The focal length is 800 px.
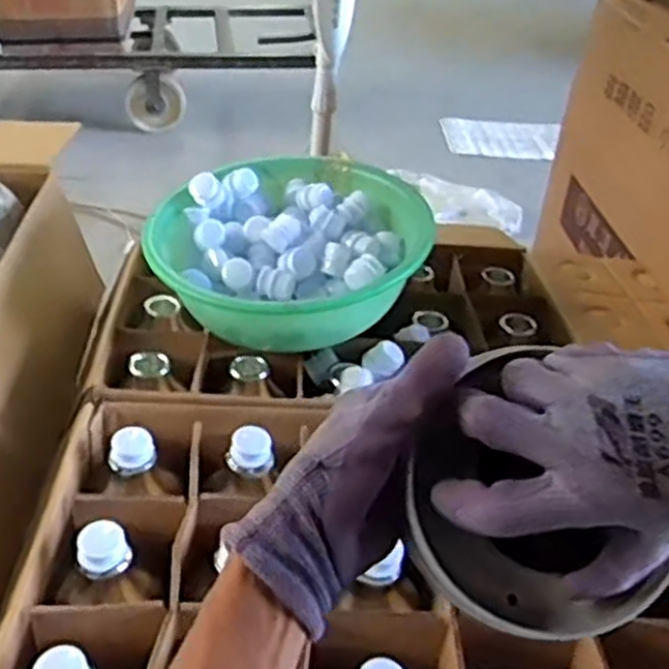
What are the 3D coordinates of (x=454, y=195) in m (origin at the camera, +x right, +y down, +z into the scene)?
(0.291, -0.339, 1.938)

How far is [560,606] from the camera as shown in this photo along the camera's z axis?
38.3cm

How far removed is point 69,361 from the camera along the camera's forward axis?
104.4 cm

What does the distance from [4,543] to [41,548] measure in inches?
5.56

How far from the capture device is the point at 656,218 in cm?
102.7

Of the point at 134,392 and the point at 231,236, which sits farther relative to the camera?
the point at 231,236

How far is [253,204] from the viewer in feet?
3.277

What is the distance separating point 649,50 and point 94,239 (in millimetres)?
1075

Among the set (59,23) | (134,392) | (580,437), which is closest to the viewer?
(580,437)

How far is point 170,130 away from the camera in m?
2.110

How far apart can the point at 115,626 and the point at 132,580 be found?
0.059 metres

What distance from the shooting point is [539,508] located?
346 millimetres

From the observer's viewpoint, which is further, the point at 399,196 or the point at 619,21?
the point at 619,21

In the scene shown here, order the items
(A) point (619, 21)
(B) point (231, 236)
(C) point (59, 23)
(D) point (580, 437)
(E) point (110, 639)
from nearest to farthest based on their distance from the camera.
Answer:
(D) point (580, 437), (E) point (110, 639), (B) point (231, 236), (A) point (619, 21), (C) point (59, 23)

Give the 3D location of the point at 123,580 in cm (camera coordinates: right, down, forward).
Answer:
(-17.7, 20.4, 68.5)

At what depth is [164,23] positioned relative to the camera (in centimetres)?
224.7

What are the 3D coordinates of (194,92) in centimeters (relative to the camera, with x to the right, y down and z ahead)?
(-37.7, -65.3, 208.5)

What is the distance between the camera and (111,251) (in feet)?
5.305

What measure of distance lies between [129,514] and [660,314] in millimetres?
653

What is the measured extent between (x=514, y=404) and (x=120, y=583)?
17.71 inches

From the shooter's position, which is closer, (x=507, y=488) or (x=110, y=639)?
(x=507, y=488)

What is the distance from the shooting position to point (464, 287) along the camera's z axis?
1.091 meters

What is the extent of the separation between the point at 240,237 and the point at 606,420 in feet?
2.246
